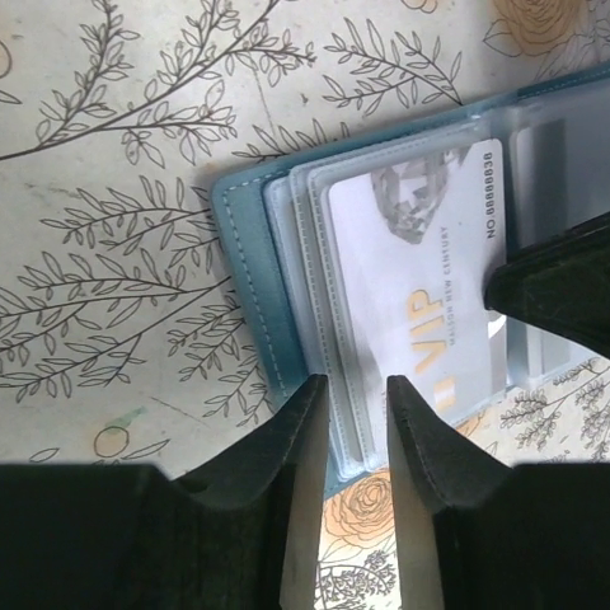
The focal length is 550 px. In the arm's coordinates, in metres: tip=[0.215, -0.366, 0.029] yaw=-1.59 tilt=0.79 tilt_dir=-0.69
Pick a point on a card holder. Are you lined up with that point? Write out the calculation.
Card holder: pixel (268, 200)
Spot straight below the gripper: (349, 373)
Offset right in the picture ≈ -0.020 m
Offset up in the picture ≈ 0.049 m
Picture right, in the arm's axes = (cos(yaw), sin(yaw)) = (cos(-1.59), sin(-1.59)) = (-0.019, -1.000)
Picture up, in the arm's axes = (-sin(yaw), cos(yaw)) = (1.000, -0.019)
Move = offset right × picture right + offset up × picture up = -0.020 × (-0.019, -1.000) + 0.049 × (1.000, -0.019) = (0.049, 0.019) m
Goal = tip + move = (0.215, -0.366) + (0.049, 0.019) = (0.264, -0.347) m
Distance to move = √(0.049² + 0.019²) = 0.053 m
Lined up (within 0.02 m)? 0.053 ≥ 0.02, so no
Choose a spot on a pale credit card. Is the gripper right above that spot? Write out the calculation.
Pale credit card: pixel (418, 228)
Spot straight below the gripper: (349, 373)
Offset right in the picture ≈ 0.020 m
Offset up in the picture ≈ 0.039 m
Picture right, in the arm's axes = (cos(yaw), sin(yaw)) = (cos(-1.59), sin(-1.59)) = (-0.019, -1.000)
Picture up, in the arm's axes = (-sin(yaw), cos(yaw)) = (1.000, -0.019)
Move = offset right × picture right + offset up × picture up = 0.020 × (-0.019, -1.000) + 0.039 × (1.000, -0.019) = (0.039, -0.021) m
Goal = tip + move = (0.215, -0.366) + (0.039, -0.021) = (0.254, -0.387) m
Distance to move = √(0.039² + (-0.021)²) = 0.044 m
Lined up (within 0.02 m)? 0.044 ≥ 0.02, so no
